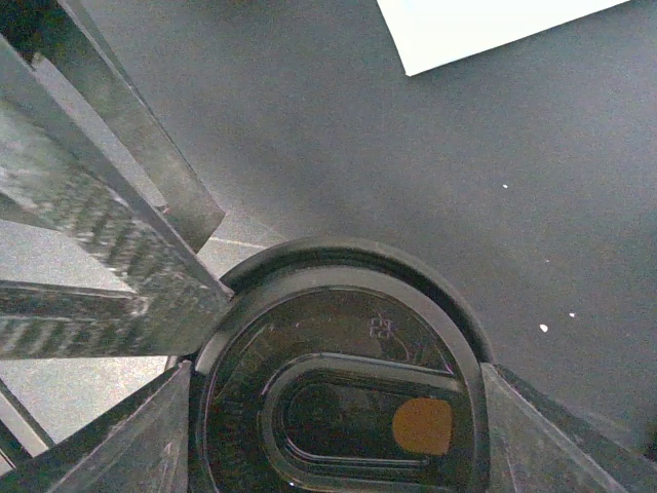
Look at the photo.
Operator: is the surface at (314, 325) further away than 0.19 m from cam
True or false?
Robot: False.
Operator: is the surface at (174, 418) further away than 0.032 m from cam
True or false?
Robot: True.
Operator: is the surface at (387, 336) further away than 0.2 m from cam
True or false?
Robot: False.
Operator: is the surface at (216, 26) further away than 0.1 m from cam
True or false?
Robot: True.
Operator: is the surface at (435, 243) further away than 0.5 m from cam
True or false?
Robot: False.
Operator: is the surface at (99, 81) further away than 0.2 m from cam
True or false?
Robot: False.
